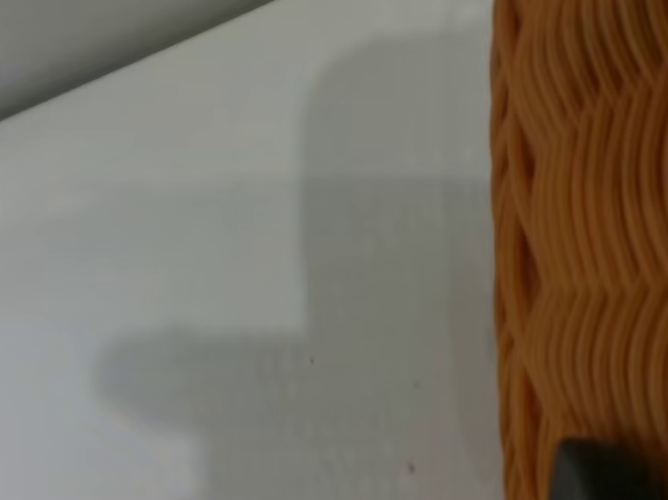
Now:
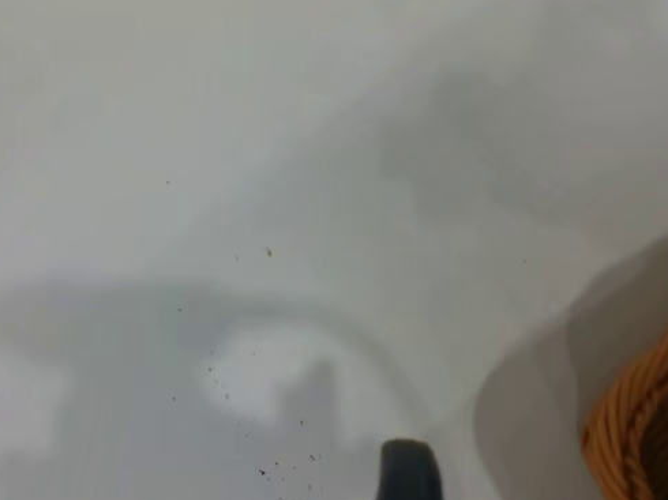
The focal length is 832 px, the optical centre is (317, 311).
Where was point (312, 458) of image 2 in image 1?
out of view
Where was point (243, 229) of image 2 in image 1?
[371, 419]
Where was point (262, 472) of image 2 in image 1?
out of view
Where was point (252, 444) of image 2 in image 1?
out of view
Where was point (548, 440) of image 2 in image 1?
out of view
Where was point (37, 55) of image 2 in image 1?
[192, 178]
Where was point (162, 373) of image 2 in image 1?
out of view
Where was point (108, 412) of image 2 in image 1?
out of view
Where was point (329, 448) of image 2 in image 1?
out of view
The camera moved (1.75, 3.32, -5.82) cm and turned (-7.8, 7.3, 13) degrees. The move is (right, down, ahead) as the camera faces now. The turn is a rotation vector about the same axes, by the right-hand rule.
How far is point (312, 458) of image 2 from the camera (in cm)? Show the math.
Match in image 1: out of view, so can't triangulate
Estimated depth ≈ 36.5 cm
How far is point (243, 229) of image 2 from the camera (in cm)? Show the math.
Match in image 1: (371, 419)
Lens distortion: small
With the camera's turn undone = (371, 419) rotated by (7.8, -7.3, -13) degrees = (276, 303)
Disparity in y = 303 - 229 = 74 px
Pixels from centre = 303 - 311 = -8 px
Depth = (focal length · move down - pixels from centre · move ahead) / disparity = (832 · 3.32 - (-8) · (-5.82)) / 74 = (2762.24 - 46.56) / 74 = 2715.68 / 74 = 36.7 cm
